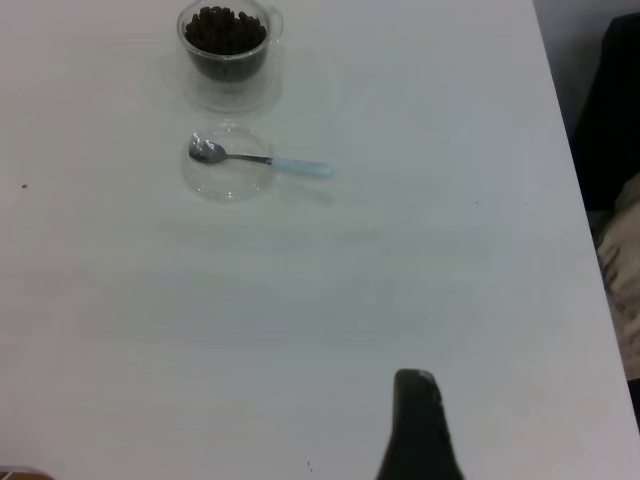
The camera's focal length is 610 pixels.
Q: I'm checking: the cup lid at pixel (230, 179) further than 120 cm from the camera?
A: No.
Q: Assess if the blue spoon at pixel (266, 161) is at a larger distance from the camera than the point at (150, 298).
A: Yes.
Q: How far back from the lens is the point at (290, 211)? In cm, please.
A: That's 53.9 cm.
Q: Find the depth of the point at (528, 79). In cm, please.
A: 63.5 cm.
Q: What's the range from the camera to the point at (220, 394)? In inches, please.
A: Maybe 17.9 in.
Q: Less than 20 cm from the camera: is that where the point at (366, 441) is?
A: No.
